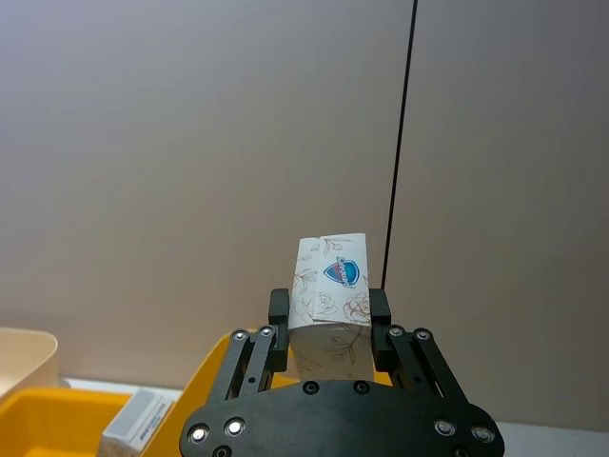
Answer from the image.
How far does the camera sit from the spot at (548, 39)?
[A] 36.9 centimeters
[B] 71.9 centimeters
A

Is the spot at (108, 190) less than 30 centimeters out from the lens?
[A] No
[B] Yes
A

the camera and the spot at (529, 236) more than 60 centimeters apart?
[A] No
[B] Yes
A

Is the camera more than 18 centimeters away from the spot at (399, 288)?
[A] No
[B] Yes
B

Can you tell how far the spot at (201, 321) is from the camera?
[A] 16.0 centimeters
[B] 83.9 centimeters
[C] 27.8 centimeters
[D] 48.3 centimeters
D

